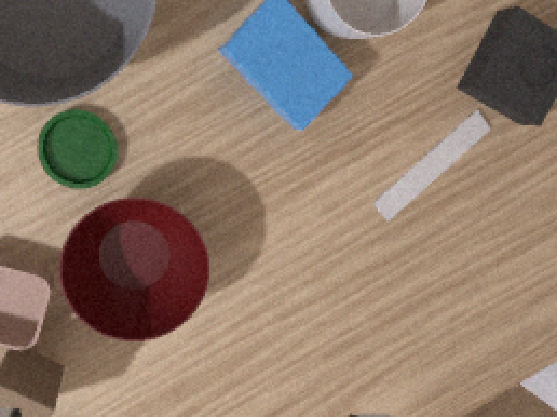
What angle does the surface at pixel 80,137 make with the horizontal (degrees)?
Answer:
Around 0 deg
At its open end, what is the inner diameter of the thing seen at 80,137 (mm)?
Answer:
Around 48 mm
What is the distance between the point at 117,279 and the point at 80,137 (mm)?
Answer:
Around 109 mm
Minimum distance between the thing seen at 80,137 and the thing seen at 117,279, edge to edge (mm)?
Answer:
Around 25 mm
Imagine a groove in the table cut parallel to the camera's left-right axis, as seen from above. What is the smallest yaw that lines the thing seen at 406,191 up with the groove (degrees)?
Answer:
Around 41 deg
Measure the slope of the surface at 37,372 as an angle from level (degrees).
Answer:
Around 90 deg
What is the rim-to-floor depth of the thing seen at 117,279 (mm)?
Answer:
Around 46 mm
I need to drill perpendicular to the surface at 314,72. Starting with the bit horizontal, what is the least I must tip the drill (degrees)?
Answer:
Around 90 deg
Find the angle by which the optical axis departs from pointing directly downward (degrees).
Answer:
Around 17 deg
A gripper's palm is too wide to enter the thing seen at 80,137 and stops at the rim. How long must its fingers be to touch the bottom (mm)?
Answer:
Around 7 mm
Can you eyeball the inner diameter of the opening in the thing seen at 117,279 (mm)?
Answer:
Around 100 mm
